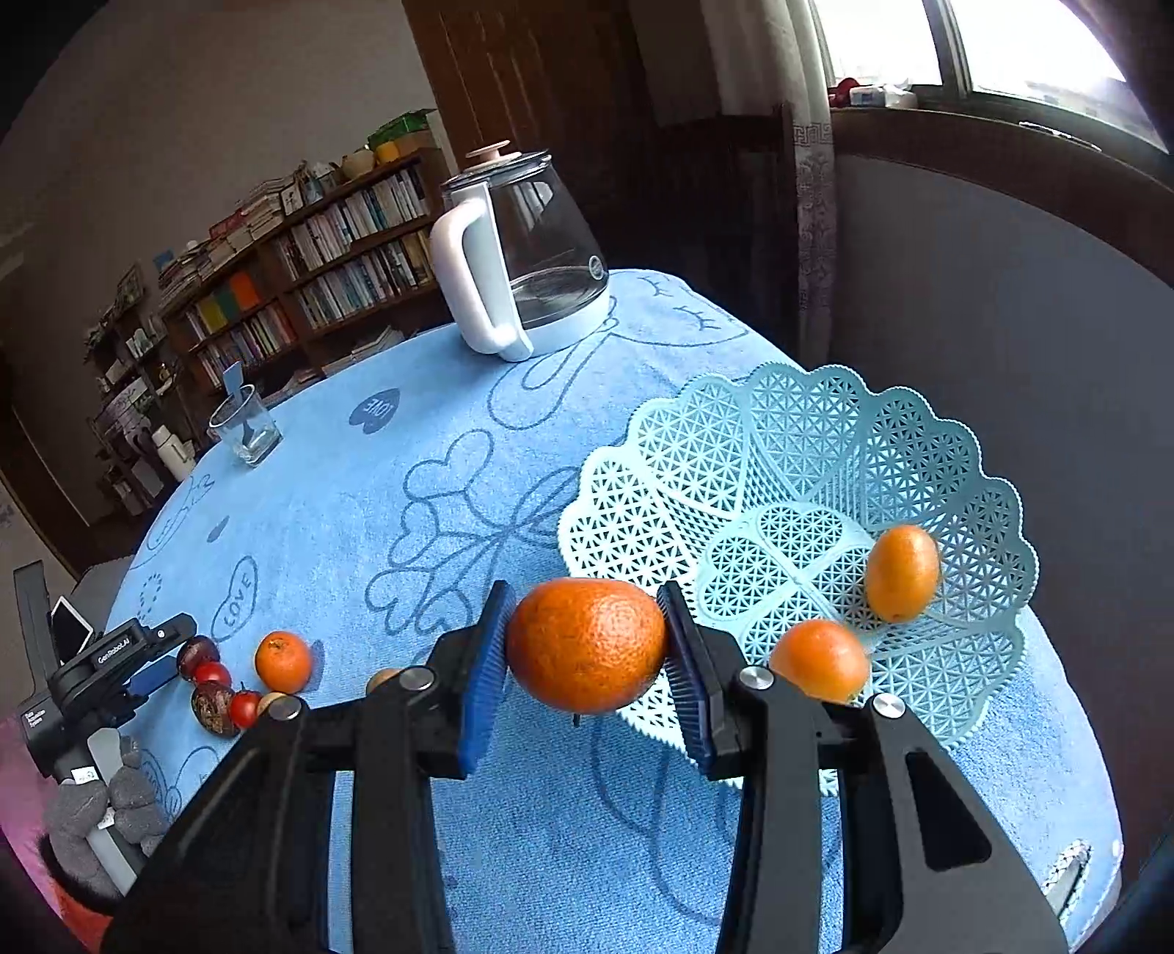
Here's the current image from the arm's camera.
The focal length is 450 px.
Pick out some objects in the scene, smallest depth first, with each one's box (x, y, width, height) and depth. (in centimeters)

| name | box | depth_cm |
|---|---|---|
| orange oval fruit | [506, 578, 161, 136] | 9.2 |
| orange oval fruit | [768, 619, 102, 85] | 14.1 |
| orange oval fruit | [865, 525, 75, 98] | 15.2 |
| red cherry tomato | [229, 690, 33, 39] | 18.8 |
| orange oval fruit | [255, 631, 58, 63] | 20.4 |
| light blue plastic basket | [559, 364, 479, 382] | 23.8 |
| glass electric kettle | [431, 141, 178, 221] | 37.0 |
| clear drinking glass | [210, 385, 72, 82] | 40.1 |
| green box | [367, 109, 67, 41] | 114.3 |
| wooden bookshelf | [159, 148, 292, 267] | 168.9 |

